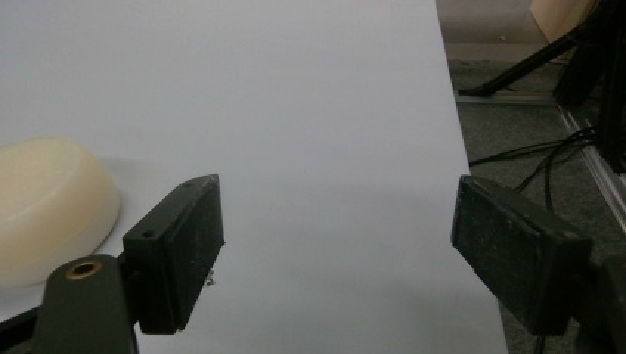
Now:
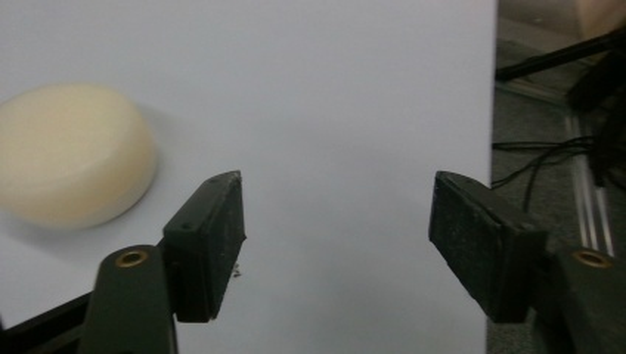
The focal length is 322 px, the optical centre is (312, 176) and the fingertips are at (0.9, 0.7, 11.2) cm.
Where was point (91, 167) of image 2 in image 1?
[36, 208]
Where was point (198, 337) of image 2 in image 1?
[166, 350]
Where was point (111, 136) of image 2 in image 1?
[59, 176]
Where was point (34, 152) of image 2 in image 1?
out of view
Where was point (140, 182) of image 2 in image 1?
[98, 222]
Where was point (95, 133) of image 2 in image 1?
[42, 176]
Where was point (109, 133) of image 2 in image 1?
[58, 174]
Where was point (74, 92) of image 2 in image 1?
[25, 146]
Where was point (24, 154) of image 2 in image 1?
out of view
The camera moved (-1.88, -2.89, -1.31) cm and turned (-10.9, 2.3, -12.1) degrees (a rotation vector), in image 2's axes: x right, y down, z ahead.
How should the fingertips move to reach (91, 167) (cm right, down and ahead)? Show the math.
Match in image 1: (36, 208)
Lens distortion: small
Without the rotation = (36, 208) rotated by (10.9, -2.3, 12.1) degrees = (14, 84)
Shift in y = 84 - 167 = -83 px
Pixels from centre = 84 - 176 = -92 px
Depth = (focal length * move down - pixels from centre * move ahead) / shift = (322 * (-2.89) - (-92) * (-1.31)) / (-83) = (-930.58 - 120.52) / (-83) = -1051.1 / (-83) = 12.7 cm
Right of the camera = (x - centre x) * depth / focal length = (91 - 312) * 12.7 / 322 = -8.7 cm
Down from the camera = (y - centre y) * depth / focal length = (167 - 176) * 12.7 / 322 = -0.4 cm
Offset = (right, down, depth) - fingertips = (-8.7, -0.4, 12.7) - (0.9, 0.7, 11.2) = (-9.6, -1.1, 1.5) cm
Between the fingers? no
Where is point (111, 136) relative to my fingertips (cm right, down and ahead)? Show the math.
Match in image 1: (59, 176)
Lens distortion: small
Without the rotation = (59, 176) rotated by (10.9, -2.3, 12.1) degrees = (41, 55)
Shift in y = 55 - 136 = -81 px
Pixels from centre = 55 - 176 = -121 px
Depth = (focal length * move down - pixels from centre * move ahead) / shift = (322 * (-2.89) - (-121) * (-1.31)) / (-81) = (-930.58 - 158.51) / (-81) = -1089.09 / (-81) = 13.4 cm
Right of the camera = (x - centre x) * depth / focal length = (111 - 312) * 13.4 / 322 = -8.4 cm
Down from the camera = (y - centre y) * depth / focal length = (136 - 176) * 13.4 / 322 = -1.7 cm
Offset = (right, down, depth) - fingertips = (-8.4, -1.7, 13.4) - (0.9, 0.7, 11.2) = (-9.3, -2.4, 2.2) cm
Between the fingers? no
